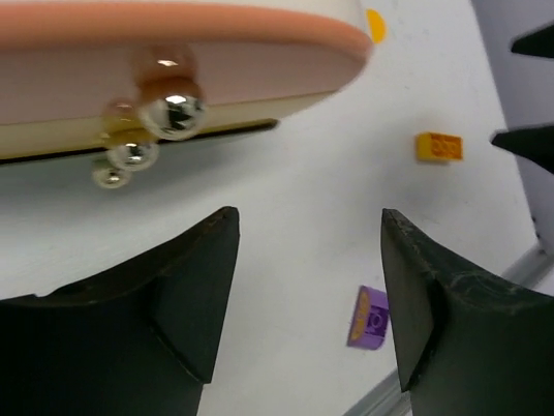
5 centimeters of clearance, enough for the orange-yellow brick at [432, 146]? Yes.
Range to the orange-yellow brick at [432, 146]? About 49.9 centimeters.
